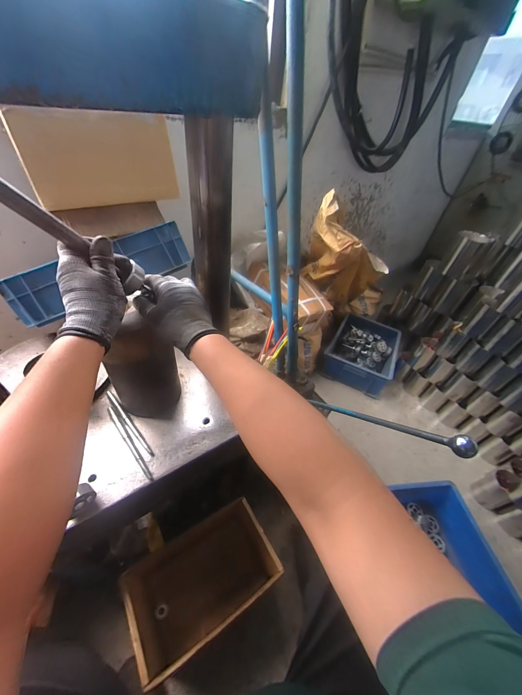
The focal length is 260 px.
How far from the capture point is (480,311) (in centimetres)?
92.2

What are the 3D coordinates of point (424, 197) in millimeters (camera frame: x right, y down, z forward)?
(965, -888, 1556)

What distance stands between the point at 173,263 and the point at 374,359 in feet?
3.244

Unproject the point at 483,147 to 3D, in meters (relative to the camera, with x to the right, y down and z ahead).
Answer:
(1.288, -1.158, 1.527)

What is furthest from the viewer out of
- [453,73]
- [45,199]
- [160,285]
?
[453,73]

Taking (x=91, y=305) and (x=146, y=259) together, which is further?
(x=146, y=259)

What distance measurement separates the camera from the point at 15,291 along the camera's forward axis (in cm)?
58.8

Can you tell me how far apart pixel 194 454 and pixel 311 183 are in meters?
1.213

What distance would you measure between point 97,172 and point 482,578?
4.608 ft

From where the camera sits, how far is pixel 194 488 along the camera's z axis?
29.89 inches

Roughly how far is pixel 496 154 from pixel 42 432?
219.8cm

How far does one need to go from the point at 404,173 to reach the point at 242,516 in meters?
1.711

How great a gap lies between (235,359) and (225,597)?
2.353 ft

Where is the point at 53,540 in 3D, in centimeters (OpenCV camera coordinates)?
(-17.7, 16.5, 22.5)

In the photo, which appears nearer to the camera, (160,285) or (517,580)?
(160,285)

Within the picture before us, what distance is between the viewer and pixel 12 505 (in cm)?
20.4

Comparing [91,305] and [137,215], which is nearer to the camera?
[91,305]

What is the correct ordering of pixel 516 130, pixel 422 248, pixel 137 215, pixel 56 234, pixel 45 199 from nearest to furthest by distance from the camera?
pixel 56 234 < pixel 45 199 < pixel 137 215 < pixel 516 130 < pixel 422 248

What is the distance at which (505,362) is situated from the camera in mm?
895

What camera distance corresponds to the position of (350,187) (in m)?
1.290

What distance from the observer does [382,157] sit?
4.072ft

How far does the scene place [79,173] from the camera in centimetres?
58.9

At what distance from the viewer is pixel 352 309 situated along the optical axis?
1417 mm
